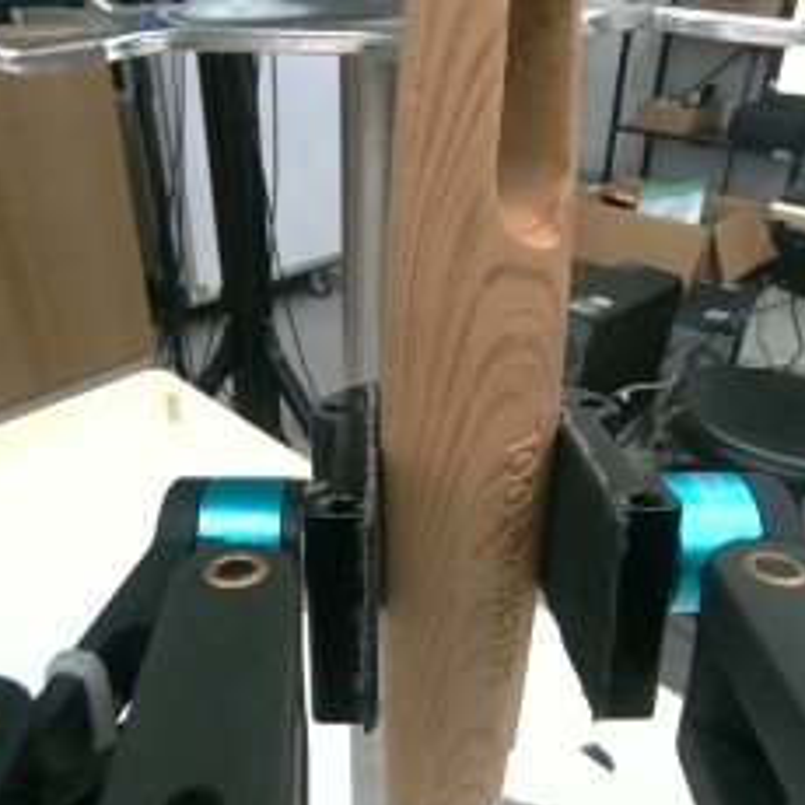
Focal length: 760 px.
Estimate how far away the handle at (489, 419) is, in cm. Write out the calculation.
True span ~ 2.1 cm
Edges: (383, 413), (558, 423)
Span in pixels = sqrt((558 - 383)**2 + (423 - 413)**2) = 175 px
Distance from the camera = focal length * true span / span in pixels = 760 * 2.1 / 175 = 9.1 cm
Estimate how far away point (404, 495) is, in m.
0.095
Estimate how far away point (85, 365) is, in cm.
219.6
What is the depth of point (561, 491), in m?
0.095
